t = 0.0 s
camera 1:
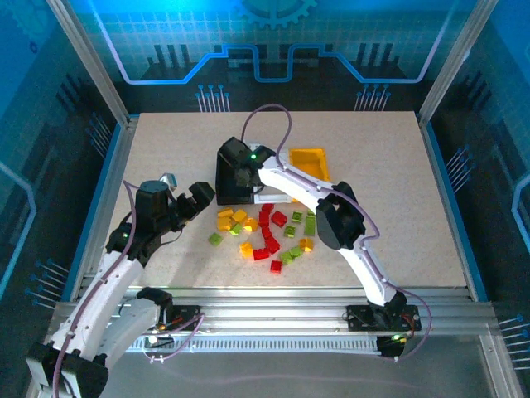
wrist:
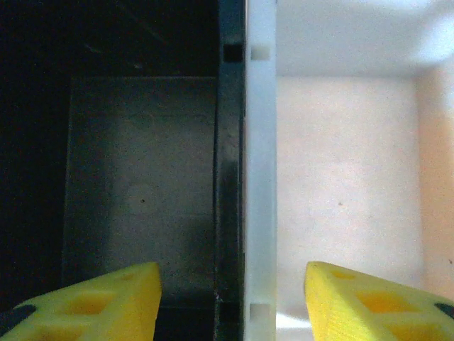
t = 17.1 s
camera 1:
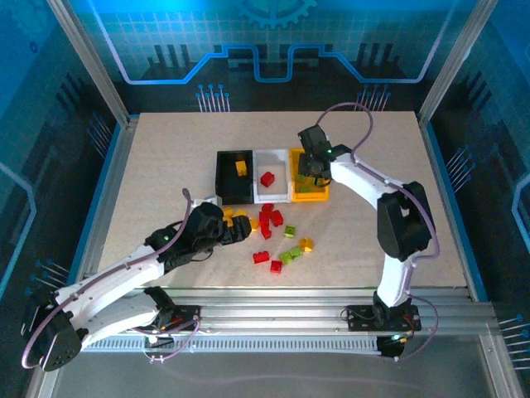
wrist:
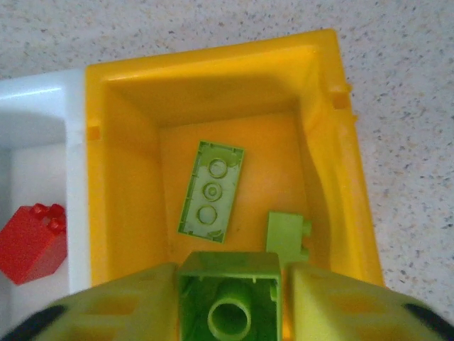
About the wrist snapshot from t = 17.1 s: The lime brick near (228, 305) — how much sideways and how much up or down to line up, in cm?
0.1 centimeters left and 0.1 centimeters down

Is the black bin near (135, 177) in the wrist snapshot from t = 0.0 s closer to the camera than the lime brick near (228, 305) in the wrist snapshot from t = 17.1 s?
no

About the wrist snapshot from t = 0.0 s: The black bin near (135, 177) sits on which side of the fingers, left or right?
left

